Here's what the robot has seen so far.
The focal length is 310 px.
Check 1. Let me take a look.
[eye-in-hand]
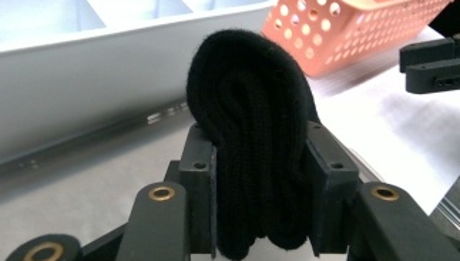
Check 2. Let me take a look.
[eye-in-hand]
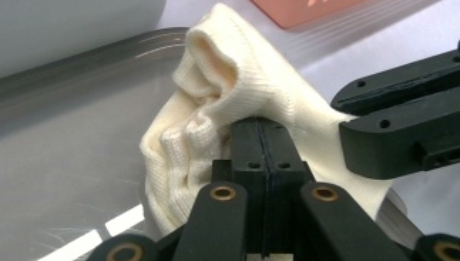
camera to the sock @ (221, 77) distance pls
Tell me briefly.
Somewhere near 93 mm.

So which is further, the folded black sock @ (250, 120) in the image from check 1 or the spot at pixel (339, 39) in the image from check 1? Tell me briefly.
the spot at pixel (339, 39) in the image from check 1

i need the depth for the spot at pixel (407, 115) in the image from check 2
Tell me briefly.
The spot at pixel (407, 115) in the image from check 2 sits about 81 mm away.

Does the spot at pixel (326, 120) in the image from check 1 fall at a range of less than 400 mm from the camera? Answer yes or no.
Yes

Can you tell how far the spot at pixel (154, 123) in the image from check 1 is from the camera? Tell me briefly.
About 211 mm from the camera.

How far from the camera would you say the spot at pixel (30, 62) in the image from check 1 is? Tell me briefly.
Approximately 124 mm.

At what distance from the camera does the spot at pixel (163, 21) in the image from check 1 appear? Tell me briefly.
Around 156 mm.

